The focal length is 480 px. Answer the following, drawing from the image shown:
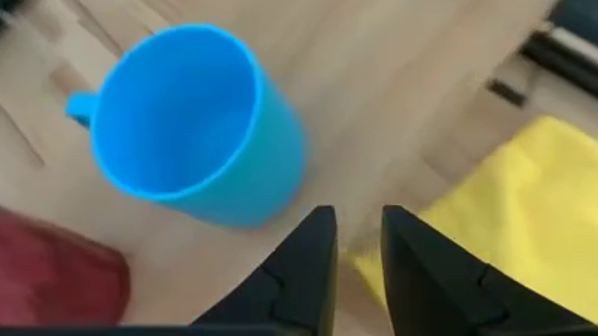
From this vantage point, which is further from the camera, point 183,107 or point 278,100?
point 183,107

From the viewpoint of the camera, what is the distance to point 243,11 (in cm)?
35.1

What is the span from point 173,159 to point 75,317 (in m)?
0.10

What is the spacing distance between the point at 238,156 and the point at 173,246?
0.12m

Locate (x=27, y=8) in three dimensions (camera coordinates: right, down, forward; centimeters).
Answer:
(-35.4, -21.0, 63.4)

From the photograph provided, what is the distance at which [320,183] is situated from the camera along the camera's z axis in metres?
0.29

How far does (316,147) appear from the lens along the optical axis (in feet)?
0.99

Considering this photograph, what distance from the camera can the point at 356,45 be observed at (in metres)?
0.32

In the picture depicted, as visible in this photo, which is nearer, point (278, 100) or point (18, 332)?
point (18, 332)

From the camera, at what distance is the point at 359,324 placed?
0.40 meters

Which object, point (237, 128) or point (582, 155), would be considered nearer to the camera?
point (237, 128)

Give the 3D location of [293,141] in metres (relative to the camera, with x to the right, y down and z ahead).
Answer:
(-0.003, -0.015, 0.272)

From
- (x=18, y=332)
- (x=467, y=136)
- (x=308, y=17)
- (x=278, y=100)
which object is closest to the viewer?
(x=18, y=332)

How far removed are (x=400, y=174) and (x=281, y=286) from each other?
224mm

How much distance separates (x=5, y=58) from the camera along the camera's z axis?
61.4cm

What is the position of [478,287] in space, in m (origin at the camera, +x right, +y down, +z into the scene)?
(0.026, 0.017, 0.069)

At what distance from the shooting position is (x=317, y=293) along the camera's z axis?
6.8 cm

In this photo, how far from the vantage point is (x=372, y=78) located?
306mm

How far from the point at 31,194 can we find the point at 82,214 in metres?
0.05

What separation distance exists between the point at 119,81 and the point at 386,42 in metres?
0.17

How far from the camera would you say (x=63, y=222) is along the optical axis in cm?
33.2

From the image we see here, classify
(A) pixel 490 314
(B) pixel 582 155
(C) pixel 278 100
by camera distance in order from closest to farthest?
1. (A) pixel 490 314
2. (C) pixel 278 100
3. (B) pixel 582 155

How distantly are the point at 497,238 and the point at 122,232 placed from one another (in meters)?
0.28
